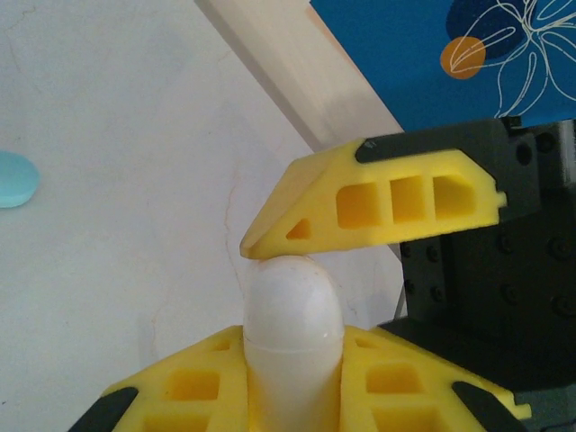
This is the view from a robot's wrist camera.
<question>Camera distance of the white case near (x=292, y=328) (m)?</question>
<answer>It's 0.067 m away.</answer>
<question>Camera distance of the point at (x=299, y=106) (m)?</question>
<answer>It's 0.678 m away.</answer>
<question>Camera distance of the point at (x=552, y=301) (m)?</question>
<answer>It's 0.097 m away.</answer>
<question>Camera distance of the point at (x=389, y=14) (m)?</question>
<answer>It's 0.546 m away.</answer>
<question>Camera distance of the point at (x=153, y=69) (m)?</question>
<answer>It's 0.450 m away.</answer>
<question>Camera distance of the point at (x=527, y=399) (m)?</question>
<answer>It's 0.090 m away.</answer>
